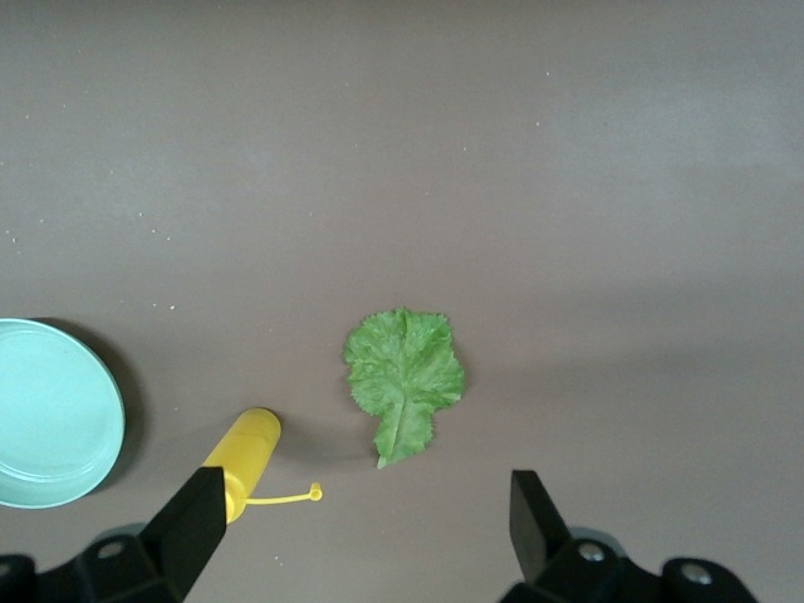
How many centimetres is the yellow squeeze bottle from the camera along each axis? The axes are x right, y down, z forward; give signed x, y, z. [-14.0, 12.8, 42.0]
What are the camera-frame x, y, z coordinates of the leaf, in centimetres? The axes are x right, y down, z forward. [0.1, 7.4, 49.4]
